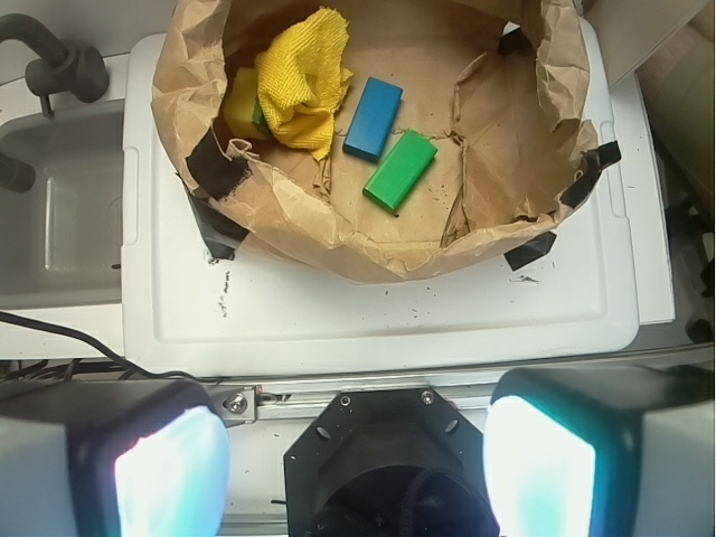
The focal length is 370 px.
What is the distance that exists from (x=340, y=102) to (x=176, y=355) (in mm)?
234

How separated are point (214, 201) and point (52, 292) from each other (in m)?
0.227

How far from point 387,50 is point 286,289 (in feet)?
0.689

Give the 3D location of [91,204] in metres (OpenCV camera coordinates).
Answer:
(-0.249, -0.069, 0.355)

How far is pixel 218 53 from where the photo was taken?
0.198 m

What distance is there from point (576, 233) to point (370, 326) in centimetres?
17.6

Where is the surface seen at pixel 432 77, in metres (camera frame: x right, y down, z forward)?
(0.074, -0.159, 0.293)

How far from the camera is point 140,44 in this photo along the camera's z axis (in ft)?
1.014

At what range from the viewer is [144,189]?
291 mm

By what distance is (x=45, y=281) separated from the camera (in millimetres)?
340

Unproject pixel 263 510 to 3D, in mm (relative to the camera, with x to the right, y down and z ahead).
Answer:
(-63, 193, 291)

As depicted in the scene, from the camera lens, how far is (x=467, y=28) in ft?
0.919

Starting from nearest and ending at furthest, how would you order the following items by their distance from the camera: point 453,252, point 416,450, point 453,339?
point 453,252 → point 416,450 → point 453,339

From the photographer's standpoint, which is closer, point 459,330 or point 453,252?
point 453,252

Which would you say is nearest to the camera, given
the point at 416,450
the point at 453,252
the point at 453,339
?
the point at 453,252

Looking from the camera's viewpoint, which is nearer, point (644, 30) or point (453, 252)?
point (453, 252)

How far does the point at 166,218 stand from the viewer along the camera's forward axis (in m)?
0.290

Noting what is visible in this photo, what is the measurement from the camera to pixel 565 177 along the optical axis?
19.9cm

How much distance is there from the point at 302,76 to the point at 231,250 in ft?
0.436

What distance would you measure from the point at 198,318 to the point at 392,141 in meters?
0.205

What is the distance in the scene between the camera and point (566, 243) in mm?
279

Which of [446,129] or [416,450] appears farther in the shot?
[446,129]

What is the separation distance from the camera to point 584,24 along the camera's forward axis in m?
0.288
